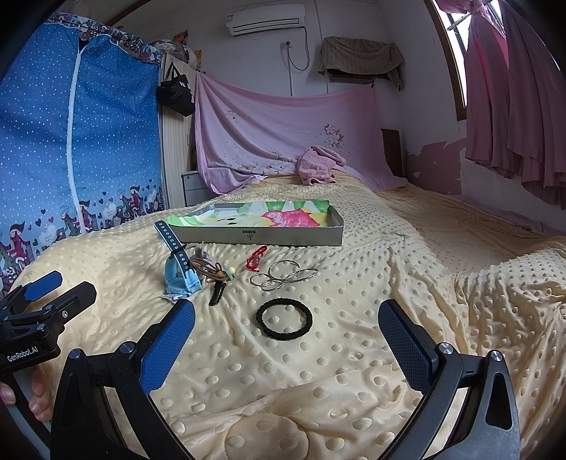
### How far does pixel (271, 132) lie from the point of view of this shot (centimeters)? Leave out the unit.
172

### Depth-wise, which is further back, pixel (188, 382) or pixel (317, 149)?
pixel (317, 149)

### What's the distance to pixel (258, 83) from the camera position (centimeters)? Leave out the unit.
167

### Depth-wise, pixel (433, 315) or pixel (260, 243): which comes first?
pixel (433, 315)

### How much distance lies between pixel (258, 83) and pixel (188, 382), point to point (centimeters)? Leave out the unit.
221

### Determine whether pixel (260, 355) is positioned at a distance of less than 7 cm from the camera.
no

### Pixel (433, 315) is how far from pixel (260, 355) (centimeters)? Leave out the unit.
18

